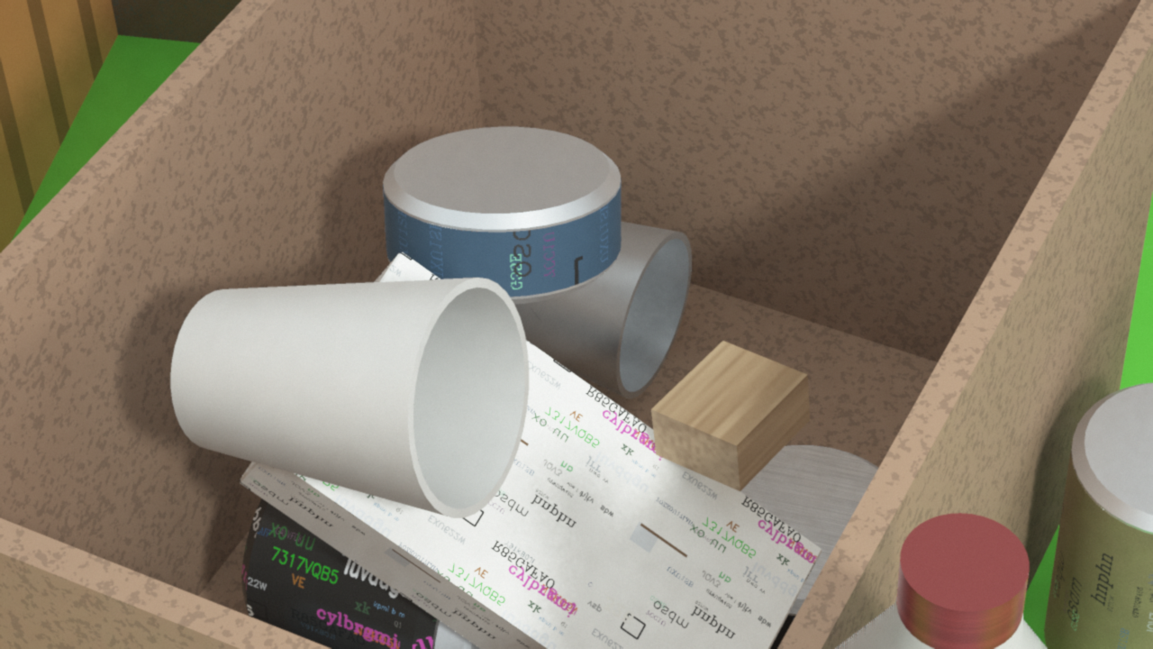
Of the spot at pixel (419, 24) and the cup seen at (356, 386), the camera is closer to the cup seen at (356, 386).
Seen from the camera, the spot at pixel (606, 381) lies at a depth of 103 centimeters.
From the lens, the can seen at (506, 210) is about 88 centimeters away.
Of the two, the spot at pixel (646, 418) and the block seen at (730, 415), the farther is the spot at pixel (646, 418).
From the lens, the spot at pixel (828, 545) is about 96 centimeters away.
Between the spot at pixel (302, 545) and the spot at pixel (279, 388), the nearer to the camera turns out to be the spot at pixel (279, 388).
